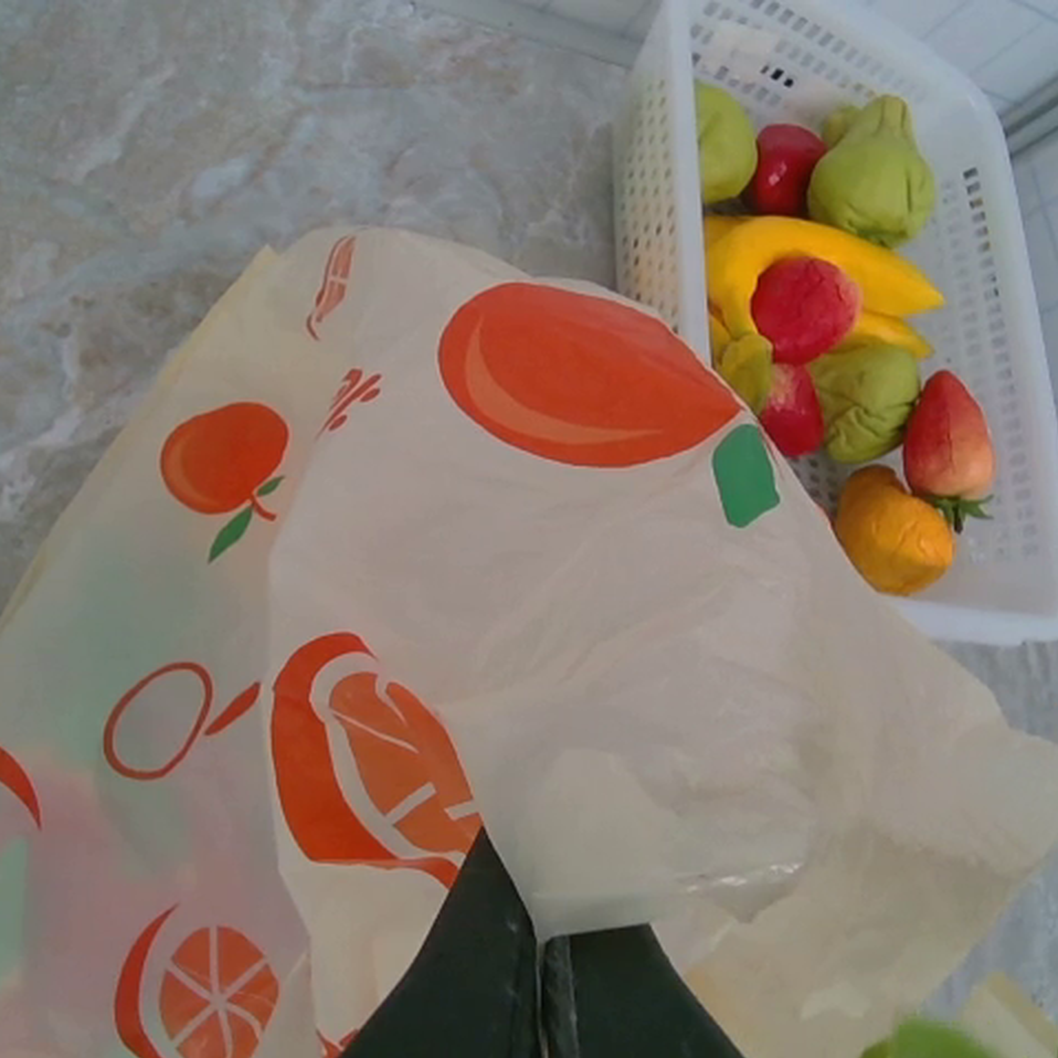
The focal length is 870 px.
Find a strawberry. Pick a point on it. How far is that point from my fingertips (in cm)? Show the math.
Where the fingertips would meet: pixel (537, 832), depth ≈ 9.6 cm
Strawberry: pixel (948, 453), depth ≈ 45.7 cm
Ahead = object depth − fingertip depth = 45.7 − 9.6 = 36.1 cm
Right of the fingertips ≈ 22.3 cm
Down from the fingertips ≈ -7.6 cm
Straight-line distance = √(ahead² + right² + down²) = √(36.1² + 22.3² + (-7.6)²) = 43.1 cm
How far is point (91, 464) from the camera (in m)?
0.32
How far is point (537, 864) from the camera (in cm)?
7.4
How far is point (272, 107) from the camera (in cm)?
39.8
